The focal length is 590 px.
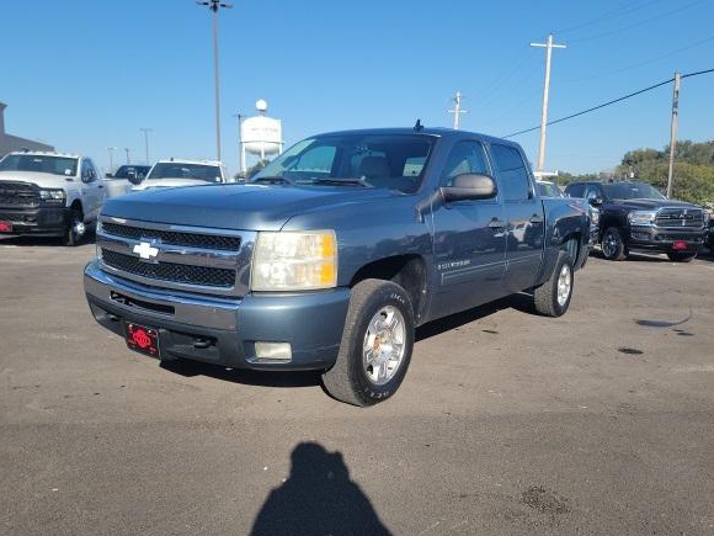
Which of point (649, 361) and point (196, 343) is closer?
point (196, 343)

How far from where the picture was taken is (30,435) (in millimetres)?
3330

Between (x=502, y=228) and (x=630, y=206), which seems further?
(x=630, y=206)

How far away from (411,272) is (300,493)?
73.8 inches

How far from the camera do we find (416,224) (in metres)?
4.09

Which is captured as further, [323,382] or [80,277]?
[80,277]

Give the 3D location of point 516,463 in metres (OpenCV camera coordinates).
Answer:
(0.86, 1.06, 3.24)

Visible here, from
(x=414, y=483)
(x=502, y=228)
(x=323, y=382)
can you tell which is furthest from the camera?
(x=502, y=228)

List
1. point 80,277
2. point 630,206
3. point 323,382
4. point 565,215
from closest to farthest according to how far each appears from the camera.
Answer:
point 323,382 → point 565,215 → point 80,277 → point 630,206

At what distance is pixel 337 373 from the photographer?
3.69m

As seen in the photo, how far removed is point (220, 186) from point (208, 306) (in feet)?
4.42

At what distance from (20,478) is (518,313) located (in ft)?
18.5

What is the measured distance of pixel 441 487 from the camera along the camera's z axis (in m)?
2.97

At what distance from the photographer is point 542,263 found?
626 cm

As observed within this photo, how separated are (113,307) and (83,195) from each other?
10114 millimetres

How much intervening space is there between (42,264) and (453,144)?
7.89 m

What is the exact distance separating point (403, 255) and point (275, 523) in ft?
6.47

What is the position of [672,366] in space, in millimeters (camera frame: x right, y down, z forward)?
(2712, 846, 5174)

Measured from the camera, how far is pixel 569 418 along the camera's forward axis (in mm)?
3909

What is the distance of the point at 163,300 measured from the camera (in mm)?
3493

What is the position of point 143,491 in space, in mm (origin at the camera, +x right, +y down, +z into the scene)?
(-1021, 1064, 2821)

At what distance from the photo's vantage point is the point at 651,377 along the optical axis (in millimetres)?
4842

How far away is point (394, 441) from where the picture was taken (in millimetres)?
3447
